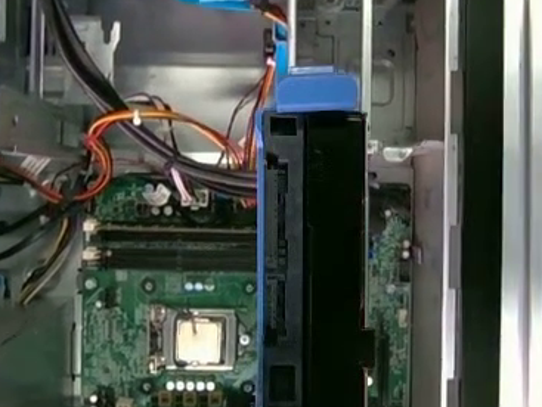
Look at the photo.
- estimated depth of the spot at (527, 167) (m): 0.46
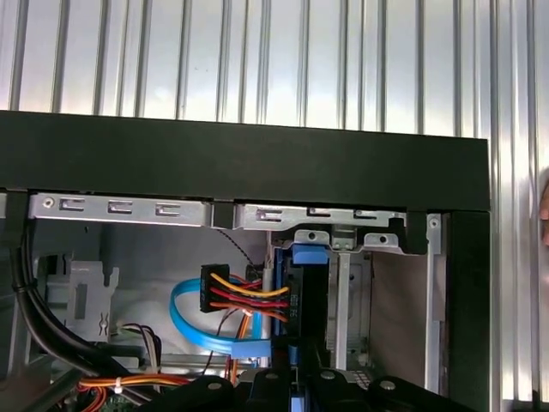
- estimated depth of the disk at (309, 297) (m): 0.17
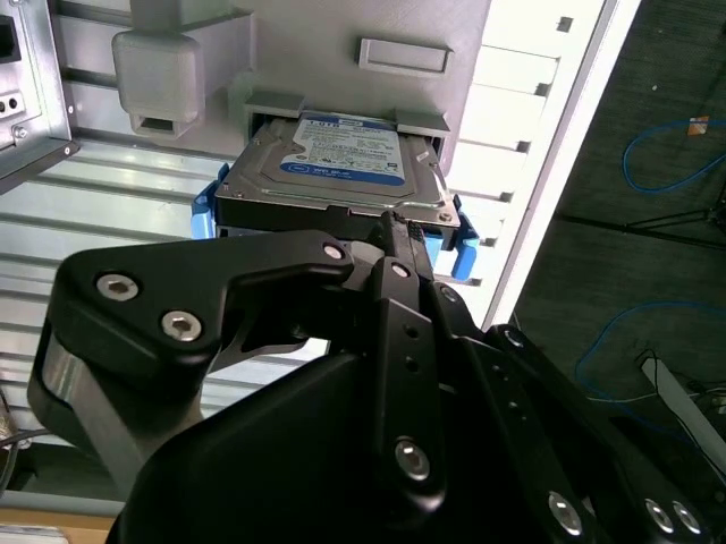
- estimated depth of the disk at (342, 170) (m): 0.21
